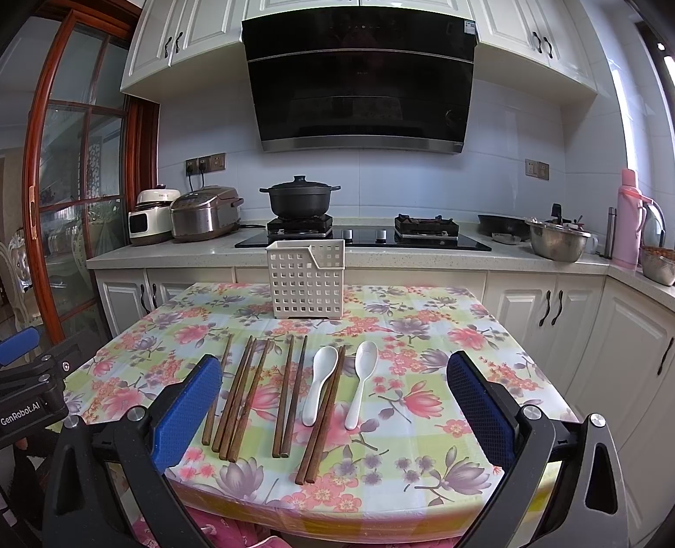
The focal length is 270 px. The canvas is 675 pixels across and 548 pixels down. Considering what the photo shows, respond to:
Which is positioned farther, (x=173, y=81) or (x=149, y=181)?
(x=149, y=181)

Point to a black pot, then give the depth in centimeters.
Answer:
(299, 197), 87.9 centimeters

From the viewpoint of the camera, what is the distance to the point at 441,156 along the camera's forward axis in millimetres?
1129

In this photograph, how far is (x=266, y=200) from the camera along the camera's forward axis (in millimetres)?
1264

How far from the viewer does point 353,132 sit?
1030 millimetres

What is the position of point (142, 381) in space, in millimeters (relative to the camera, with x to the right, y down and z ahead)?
(-301, 164, 311)

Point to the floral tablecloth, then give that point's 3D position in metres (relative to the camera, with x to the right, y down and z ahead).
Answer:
(421,450), at (0.088, 0.184, 0.228)

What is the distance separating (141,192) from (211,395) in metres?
1.285

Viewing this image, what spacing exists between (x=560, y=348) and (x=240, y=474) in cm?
109.9

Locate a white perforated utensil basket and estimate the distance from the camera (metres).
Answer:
(306, 279), 0.508 metres

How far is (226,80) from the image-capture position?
1.058 m

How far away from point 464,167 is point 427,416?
1.205 metres

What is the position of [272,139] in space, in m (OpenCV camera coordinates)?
(-0.286, -0.594, 1.065)

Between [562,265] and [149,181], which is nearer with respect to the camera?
[562,265]

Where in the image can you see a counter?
(202,254)

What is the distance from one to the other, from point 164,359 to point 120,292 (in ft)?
2.414

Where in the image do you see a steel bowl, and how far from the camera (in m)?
[557,239], 0.617 m

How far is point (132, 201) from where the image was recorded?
3.848 ft

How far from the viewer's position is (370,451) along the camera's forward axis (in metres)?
0.234

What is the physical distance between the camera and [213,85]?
1.081 meters

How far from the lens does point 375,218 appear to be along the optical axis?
4.088 feet

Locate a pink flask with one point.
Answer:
(629, 220)

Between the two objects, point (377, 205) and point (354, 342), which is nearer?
point (354, 342)
